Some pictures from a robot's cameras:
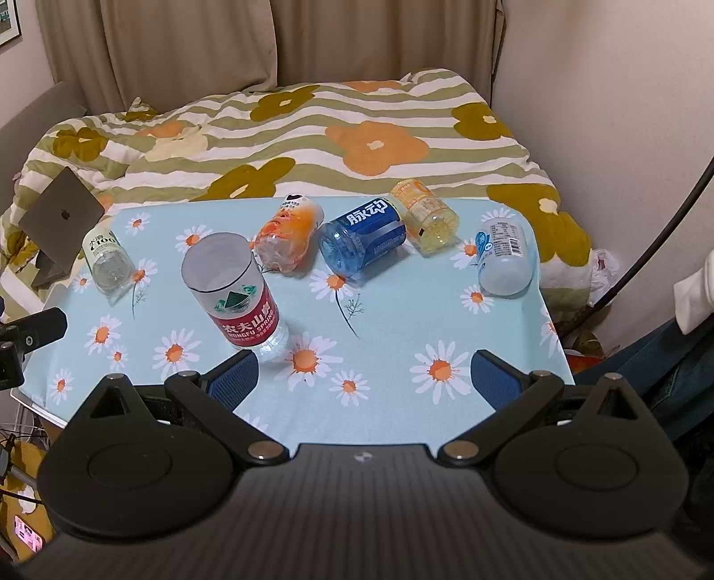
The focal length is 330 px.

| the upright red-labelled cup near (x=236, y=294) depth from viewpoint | 24 centimetres |
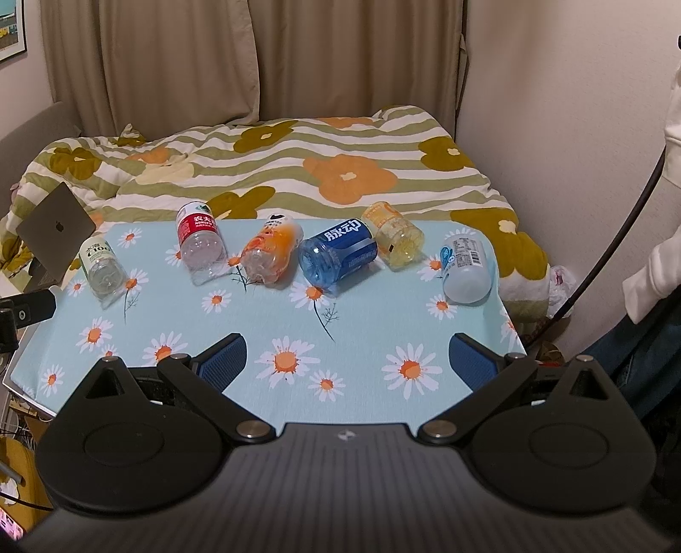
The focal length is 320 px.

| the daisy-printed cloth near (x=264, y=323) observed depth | 36 centimetres |
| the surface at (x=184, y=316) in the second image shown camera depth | 36 centimetres |
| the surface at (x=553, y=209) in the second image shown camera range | 78 centimetres |
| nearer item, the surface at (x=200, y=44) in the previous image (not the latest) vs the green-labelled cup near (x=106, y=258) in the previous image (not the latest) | the green-labelled cup near (x=106, y=258) in the previous image (not the latest) |
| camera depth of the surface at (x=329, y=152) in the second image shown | 104 centimetres |
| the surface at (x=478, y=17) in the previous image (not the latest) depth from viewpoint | 102 centimetres |
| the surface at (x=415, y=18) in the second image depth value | 112 centimetres |
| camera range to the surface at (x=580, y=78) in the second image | 54 centimetres |
